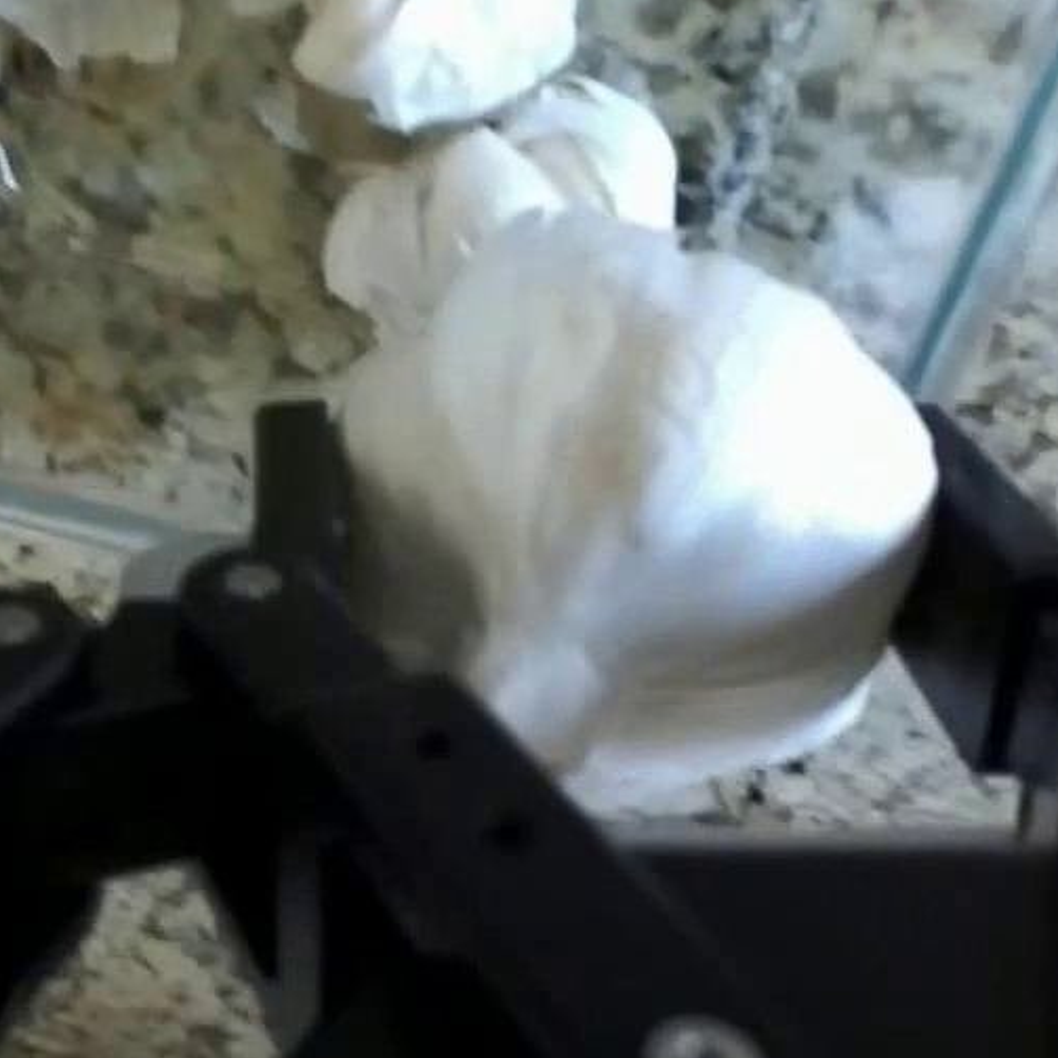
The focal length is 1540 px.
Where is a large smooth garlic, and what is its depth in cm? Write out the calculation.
Position in the image: (638, 444)
Endpoints: (424, 331), (865, 682)
Size in the image = √((865 − 424)² + (682 − 331)²) = 564 px
True size ≈ 5.3 cm
Depth = focal length × true size / size in the image = 1540 × 5.3 / 564 = 14.5 cm
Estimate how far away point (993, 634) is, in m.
0.14
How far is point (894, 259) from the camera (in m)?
0.26
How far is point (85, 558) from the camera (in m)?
0.30
